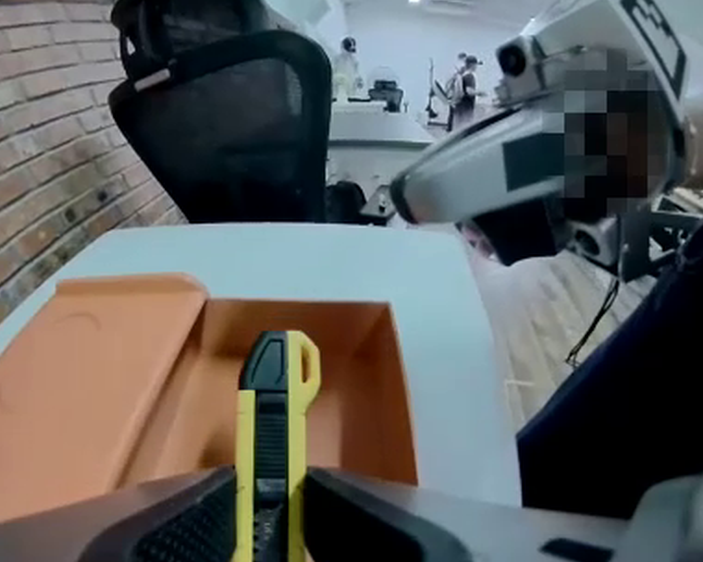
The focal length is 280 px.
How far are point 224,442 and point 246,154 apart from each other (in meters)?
0.506

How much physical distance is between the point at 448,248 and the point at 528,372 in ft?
4.025

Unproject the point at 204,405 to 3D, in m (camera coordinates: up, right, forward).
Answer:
(-0.084, -0.097, 0.156)

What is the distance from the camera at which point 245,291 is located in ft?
0.905

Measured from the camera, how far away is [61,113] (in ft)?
1.232

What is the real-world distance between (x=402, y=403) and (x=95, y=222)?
0.768 metres

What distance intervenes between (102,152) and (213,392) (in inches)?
29.42

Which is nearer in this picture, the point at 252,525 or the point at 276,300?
the point at 252,525

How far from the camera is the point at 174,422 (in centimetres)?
14.2

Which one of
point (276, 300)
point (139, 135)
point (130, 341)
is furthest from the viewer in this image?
point (139, 135)

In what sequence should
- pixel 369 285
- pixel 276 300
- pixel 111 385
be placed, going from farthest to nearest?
1. pixel 369 285
2. pixel 276 300
3. pixel 111 385

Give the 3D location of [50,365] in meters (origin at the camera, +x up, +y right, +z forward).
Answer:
(-0.042, -0.169, 0.095)

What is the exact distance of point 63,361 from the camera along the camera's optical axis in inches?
3.91

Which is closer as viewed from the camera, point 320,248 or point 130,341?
point 130,341

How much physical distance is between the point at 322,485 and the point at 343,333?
0.379 ft

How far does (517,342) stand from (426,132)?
1.071m

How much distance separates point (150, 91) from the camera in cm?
38.5

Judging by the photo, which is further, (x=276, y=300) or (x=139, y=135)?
(x=139, y=135)

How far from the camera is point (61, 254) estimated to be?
1.332 ft

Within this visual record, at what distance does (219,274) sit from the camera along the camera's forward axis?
0.298 meters

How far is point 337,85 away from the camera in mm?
3126

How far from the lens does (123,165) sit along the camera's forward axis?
584mm

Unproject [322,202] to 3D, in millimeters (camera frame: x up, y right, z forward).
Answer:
(161, -54, 571)
